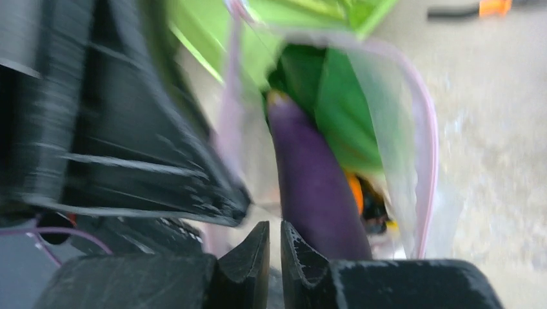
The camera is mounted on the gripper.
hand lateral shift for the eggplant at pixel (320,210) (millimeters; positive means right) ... 25
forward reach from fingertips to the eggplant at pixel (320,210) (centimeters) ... 0.7
